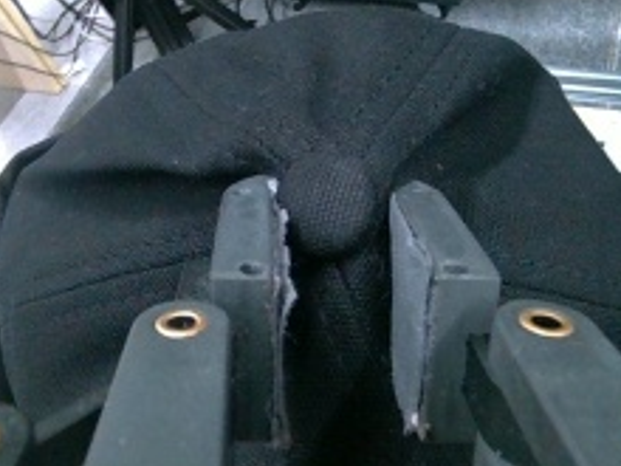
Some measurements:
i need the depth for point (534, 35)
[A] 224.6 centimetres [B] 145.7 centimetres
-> [B]
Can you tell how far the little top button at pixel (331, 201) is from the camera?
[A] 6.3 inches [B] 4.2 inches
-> [B]
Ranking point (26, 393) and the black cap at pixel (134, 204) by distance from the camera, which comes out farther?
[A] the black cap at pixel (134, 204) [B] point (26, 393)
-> [A]
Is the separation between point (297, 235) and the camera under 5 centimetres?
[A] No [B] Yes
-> [A]
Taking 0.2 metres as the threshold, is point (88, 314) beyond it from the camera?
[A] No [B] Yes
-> [A]
